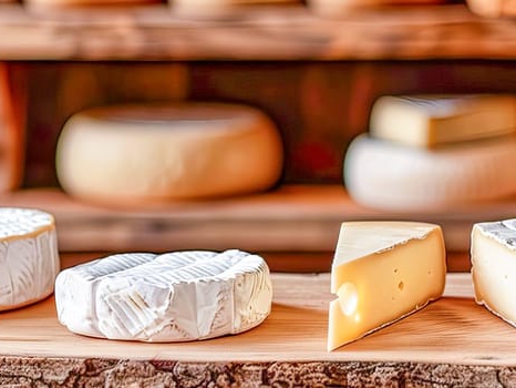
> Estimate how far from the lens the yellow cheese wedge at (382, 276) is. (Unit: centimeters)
It's 103.1 cm away.
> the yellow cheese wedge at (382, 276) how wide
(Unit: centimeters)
6.0 cm, roughly.
